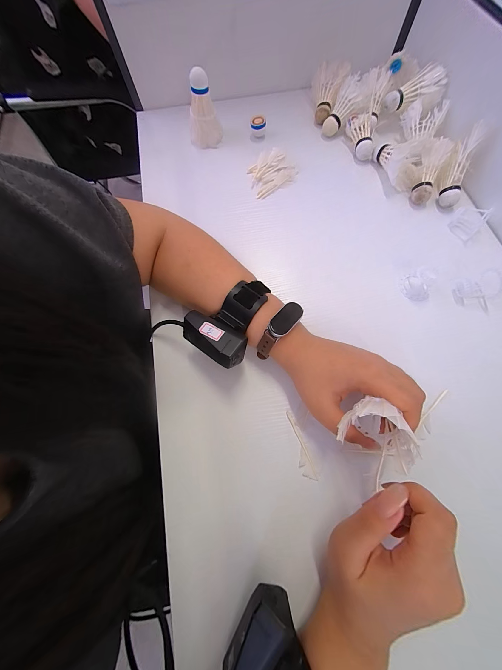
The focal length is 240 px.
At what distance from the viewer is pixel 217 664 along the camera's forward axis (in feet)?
0.655

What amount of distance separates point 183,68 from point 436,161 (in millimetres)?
646

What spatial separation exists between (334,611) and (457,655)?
31.2 cm

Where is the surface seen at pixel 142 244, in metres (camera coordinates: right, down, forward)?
(-0.114, -0.095, 0.257)

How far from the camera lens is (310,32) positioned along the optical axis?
0.427m

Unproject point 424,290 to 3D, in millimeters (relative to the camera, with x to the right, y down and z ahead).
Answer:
(230, -58, 305)

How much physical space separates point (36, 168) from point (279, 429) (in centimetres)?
32.0

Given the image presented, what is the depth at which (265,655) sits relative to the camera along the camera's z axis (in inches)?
6.83

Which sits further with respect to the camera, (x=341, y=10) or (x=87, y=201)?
(x=341, y=10)

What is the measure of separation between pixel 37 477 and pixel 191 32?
759 mm

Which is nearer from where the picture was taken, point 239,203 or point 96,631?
point 96,631

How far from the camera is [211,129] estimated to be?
0.397 m

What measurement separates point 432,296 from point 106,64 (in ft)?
3.243

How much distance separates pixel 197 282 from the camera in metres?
0.258

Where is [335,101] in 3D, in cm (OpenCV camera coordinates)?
(14.3, -38.6, 39.0)

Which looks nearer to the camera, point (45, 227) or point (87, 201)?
point (45, 227)

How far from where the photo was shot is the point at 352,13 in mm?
417

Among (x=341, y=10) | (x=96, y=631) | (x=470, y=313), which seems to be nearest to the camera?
(x=96, y=631)

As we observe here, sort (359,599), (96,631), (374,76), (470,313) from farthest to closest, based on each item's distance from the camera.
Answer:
1. (374,76)
2. (470,313)
3. (96,631)
4. (359,599)

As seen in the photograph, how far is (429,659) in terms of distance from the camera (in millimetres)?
300

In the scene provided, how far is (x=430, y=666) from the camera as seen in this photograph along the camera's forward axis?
295 mm

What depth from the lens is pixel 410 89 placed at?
0.369 m

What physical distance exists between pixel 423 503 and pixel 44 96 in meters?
1.148
